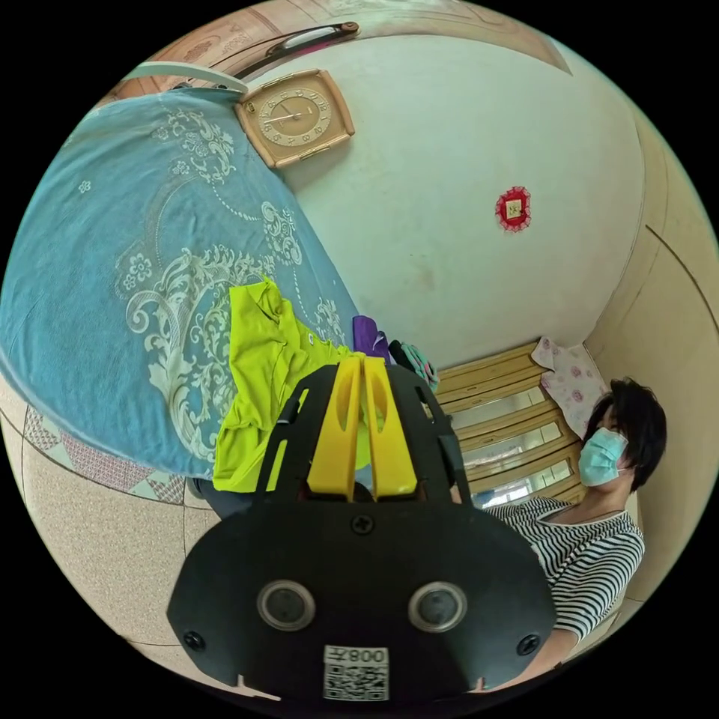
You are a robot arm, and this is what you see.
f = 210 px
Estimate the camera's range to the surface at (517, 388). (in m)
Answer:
1.784 m
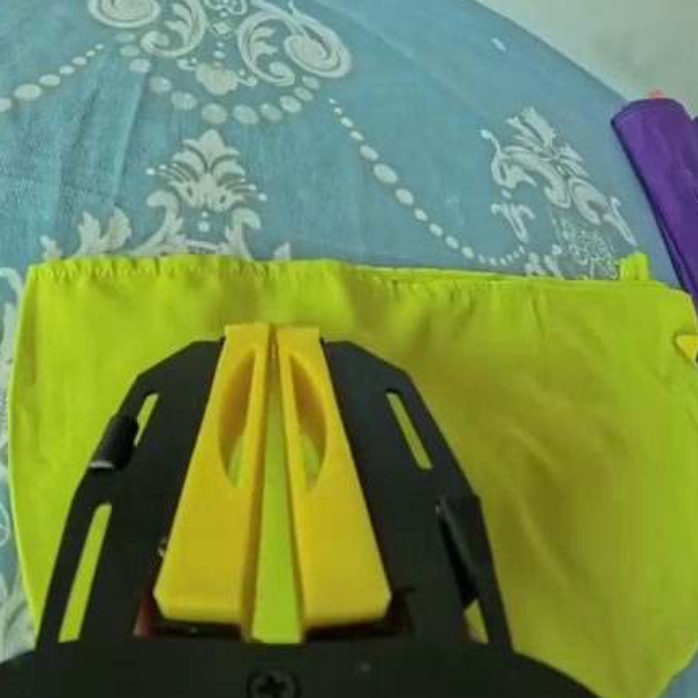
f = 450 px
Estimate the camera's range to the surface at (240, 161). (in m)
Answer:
0.300 m
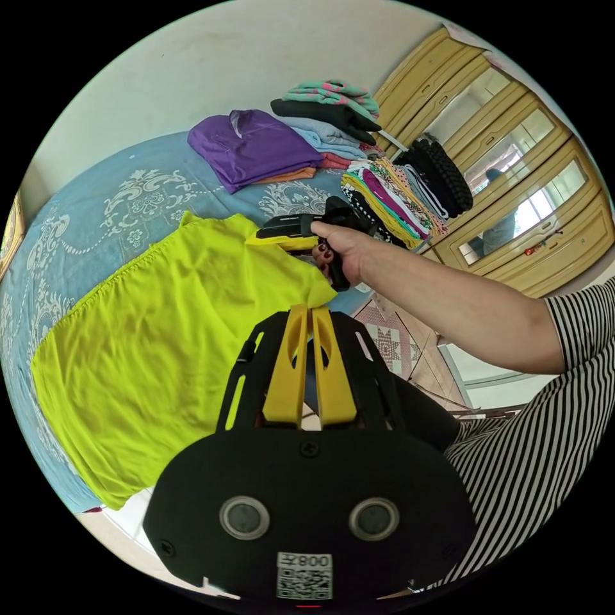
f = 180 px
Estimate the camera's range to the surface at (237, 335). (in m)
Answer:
0.256 m
